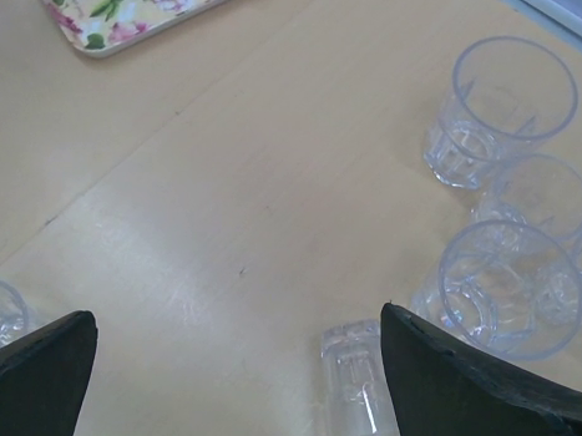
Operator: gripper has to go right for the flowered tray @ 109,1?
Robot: No
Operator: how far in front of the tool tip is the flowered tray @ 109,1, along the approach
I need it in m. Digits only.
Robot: 0.393
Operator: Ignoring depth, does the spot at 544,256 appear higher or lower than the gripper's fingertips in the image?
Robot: Higher
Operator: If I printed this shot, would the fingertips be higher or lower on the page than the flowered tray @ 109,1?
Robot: Lower
